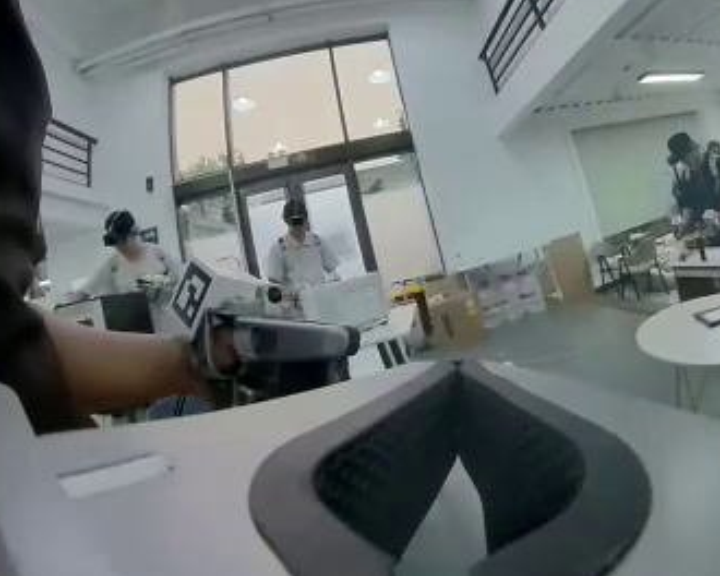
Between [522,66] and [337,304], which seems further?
[522,66]

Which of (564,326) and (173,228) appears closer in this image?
(564,326)

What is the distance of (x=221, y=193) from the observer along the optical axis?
4.55 metres

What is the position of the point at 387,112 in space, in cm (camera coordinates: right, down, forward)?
(29.4, -246.3, 426.6)

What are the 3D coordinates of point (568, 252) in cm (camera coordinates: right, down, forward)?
(289.0, -38.8, 403.3)

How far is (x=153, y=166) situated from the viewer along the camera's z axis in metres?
4.37

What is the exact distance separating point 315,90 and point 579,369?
15.430 ft

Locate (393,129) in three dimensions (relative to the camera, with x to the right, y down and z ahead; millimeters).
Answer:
(399, -2193, 4280)

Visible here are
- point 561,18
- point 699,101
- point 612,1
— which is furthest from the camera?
point 699,101

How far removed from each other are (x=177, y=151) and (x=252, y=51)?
6.016 feet

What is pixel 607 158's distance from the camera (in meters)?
3.91

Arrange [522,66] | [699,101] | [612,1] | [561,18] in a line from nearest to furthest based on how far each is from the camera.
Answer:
[612,1]
[561,18]
[522,66]
[699,101]

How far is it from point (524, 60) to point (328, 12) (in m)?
2.98

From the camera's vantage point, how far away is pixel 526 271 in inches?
144.08

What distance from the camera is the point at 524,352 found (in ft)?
8.68

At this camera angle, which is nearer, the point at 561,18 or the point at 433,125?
the point at 561,18

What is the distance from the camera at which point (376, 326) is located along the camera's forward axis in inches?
73.51

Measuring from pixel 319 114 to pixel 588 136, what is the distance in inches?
164.64

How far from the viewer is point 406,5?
3.75 m

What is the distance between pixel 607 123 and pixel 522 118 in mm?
2054

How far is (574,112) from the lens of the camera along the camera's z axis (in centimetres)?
382.8

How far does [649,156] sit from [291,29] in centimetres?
615.6

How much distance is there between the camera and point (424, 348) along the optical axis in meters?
3.65
